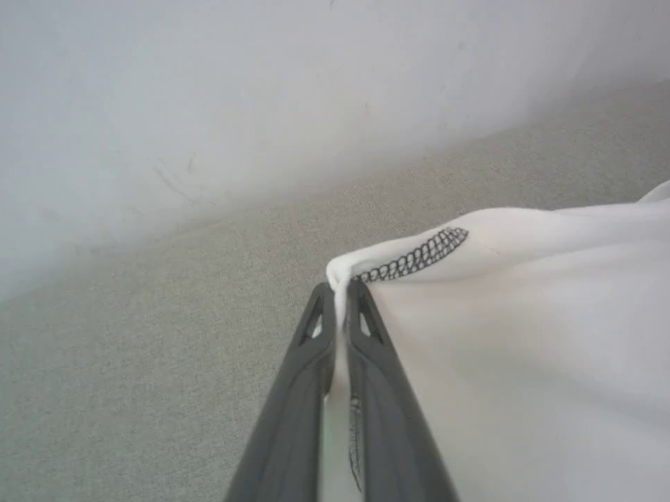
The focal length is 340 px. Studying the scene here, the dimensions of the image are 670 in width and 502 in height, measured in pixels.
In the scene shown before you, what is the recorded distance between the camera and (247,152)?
43.3 cm

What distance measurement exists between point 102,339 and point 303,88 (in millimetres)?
312

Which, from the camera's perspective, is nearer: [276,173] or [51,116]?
[51,116]

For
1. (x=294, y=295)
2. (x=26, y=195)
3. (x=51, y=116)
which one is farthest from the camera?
(x=26, y=195)

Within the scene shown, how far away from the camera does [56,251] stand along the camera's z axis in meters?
0.484

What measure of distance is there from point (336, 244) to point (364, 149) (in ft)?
0.729

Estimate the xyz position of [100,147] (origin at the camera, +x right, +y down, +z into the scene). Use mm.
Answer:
(-256, -113, 377)

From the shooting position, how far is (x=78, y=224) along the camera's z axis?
0.456 meters

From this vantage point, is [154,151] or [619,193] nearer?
[619,193]

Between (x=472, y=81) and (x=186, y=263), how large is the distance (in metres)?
0.404

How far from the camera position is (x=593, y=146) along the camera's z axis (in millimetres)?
336

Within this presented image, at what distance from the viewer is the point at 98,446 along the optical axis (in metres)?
0.240

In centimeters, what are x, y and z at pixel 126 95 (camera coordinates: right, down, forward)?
(-20.6, -15.4, 34.0)

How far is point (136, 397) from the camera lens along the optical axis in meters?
0.255

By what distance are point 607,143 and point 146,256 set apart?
0.481m

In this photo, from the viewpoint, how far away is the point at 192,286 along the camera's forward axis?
305mm

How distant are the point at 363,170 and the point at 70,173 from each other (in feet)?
1.185

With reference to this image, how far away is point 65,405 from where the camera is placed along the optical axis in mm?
262

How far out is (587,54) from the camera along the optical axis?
435 millimetres

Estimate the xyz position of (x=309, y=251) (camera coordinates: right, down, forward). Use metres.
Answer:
(-0.022, 0.000, 0.305)

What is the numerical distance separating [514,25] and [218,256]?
1.377 ft

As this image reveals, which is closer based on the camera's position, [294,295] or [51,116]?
[294,295]

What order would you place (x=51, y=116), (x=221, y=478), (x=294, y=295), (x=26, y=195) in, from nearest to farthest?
(x=221, y=478) → (x=294, y=295) → (x=51, y=116) → (x=26, y=195)
